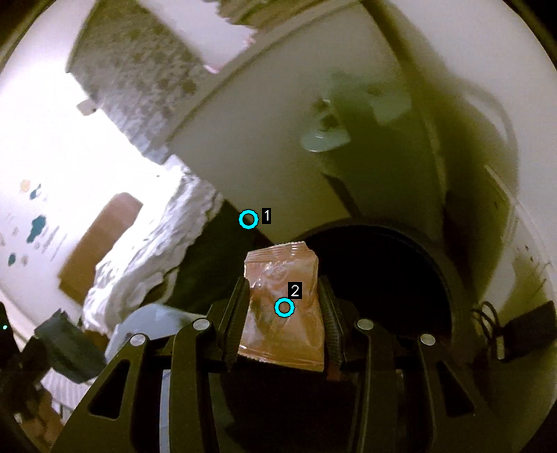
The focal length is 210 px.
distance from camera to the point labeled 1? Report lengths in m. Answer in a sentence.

From the lens, the point labeled 1 is about 0.660 meters away.

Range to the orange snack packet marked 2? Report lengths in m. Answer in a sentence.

The estimated depth of the orange snack packet marked 2 from the camera is 0.117 meters.

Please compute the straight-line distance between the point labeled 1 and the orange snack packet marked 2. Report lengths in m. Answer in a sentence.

The Euclidean distance from the point labeled 1 to the orange snack packet marked 2 measures 0.558 meters.

